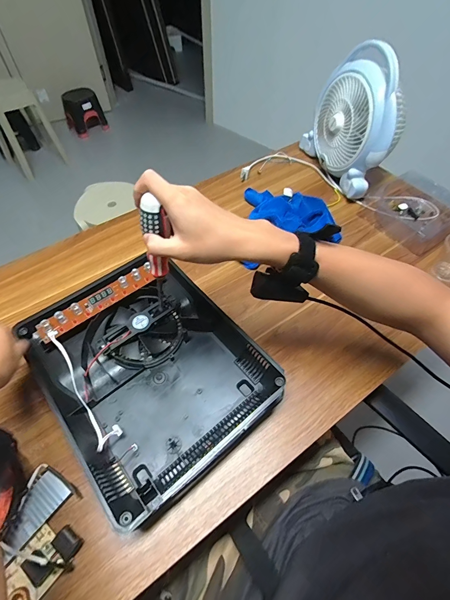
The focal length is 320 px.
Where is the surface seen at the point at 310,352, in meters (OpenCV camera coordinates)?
(0.139, 0.085, 0.520)

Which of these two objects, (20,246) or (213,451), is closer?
(213,451)

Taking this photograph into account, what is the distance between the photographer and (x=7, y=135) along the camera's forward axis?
182.7 cm

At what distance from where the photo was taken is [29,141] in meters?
2.10

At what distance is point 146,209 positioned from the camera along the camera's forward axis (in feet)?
1.15

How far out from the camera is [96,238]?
65.8 centimetres

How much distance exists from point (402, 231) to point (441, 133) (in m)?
0.22

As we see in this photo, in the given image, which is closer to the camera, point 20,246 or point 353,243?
point 353,243

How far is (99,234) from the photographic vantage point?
66.2 centimetres

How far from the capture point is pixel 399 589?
26.2 centimetres

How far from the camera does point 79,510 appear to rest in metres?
0.40

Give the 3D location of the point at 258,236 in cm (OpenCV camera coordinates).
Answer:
(3.6, -6.9, 34.8)

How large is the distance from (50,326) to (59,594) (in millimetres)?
328

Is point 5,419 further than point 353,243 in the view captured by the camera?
No

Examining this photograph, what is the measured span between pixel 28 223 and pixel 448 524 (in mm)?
2278

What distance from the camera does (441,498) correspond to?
1.019 feet

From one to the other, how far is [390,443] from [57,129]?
2.65 metres

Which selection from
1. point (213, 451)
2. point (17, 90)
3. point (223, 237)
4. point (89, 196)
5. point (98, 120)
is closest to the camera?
point (223, 237)

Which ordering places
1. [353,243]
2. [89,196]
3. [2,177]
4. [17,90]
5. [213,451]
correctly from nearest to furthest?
[213,451]
[353,243]
[89,196]
[17,90]
[2,177]

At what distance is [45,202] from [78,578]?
2.14m

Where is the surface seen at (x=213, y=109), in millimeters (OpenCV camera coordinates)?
(-86, -1492, 2495)

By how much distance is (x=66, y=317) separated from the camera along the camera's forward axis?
1.640 ft

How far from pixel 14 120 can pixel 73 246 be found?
79.77 inches
